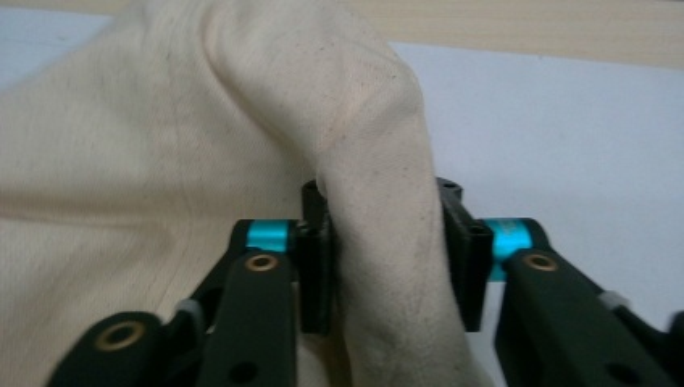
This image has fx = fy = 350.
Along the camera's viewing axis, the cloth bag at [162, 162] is 125 mm out.
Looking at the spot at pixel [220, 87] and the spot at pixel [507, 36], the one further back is the spot at pixel [507, 36].
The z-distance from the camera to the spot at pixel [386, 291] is 76 mm.
